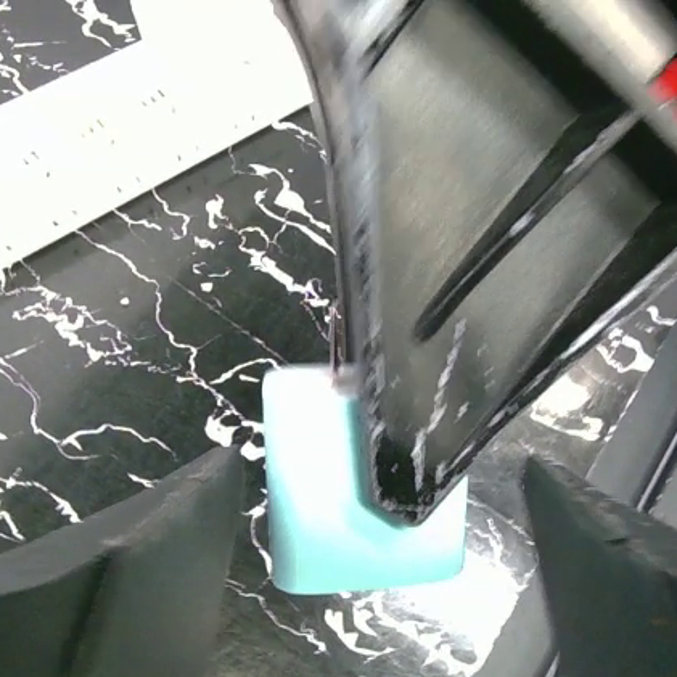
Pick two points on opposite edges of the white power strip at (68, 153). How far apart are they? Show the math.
True size: about 8.2 cm
Edge pixels: (36, 90), (100, 214)
Size in the image = sqrt((100 - 36)^2 + (214 - 90)^2) = 140 px
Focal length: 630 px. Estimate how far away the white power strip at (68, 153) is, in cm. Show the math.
Distance from the camera = focal length * true size / size in the image = 630 * 8.2 / 140 = 36.9 cm
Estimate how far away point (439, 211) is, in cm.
10.4
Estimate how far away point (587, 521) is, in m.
0.109
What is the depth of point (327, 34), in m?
0.085
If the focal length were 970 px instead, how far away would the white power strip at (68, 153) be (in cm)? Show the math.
Distance from the camera = focal length * true size / size in the image = 970 * 8.2 / 140 = 56.8 cm
